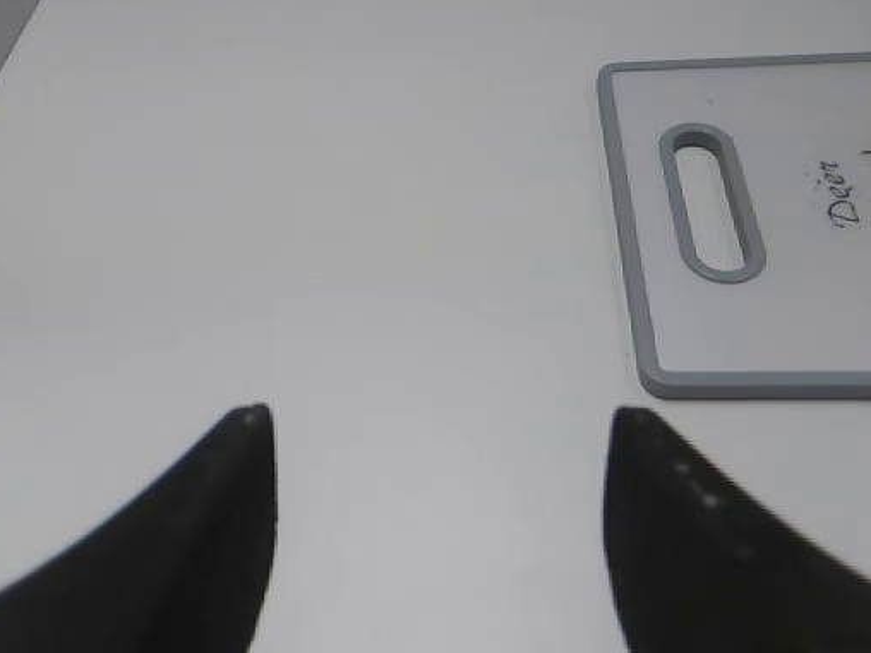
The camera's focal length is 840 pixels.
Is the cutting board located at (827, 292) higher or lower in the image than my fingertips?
Higher.
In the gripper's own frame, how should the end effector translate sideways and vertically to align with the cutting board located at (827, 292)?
Right by 0.184 meters; down by 0.086 meters.
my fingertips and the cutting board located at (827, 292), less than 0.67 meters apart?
Yes.
